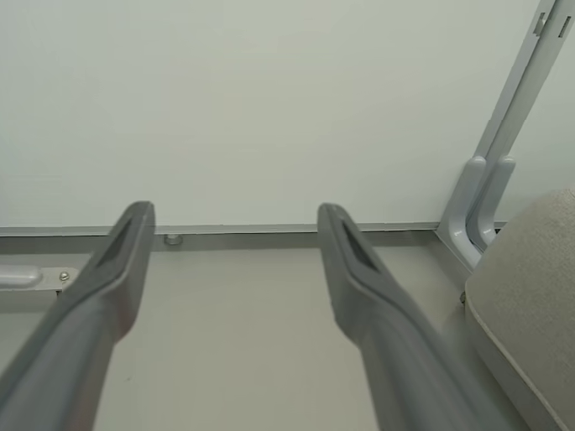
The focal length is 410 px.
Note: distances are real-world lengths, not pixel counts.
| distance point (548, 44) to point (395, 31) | 0.29m |
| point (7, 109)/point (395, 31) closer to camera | point (7, 109) |
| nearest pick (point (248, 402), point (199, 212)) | point (248, 402) |
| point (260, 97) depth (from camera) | 0.64m |
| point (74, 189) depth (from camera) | 0.64m |
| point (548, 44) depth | 0.73m |
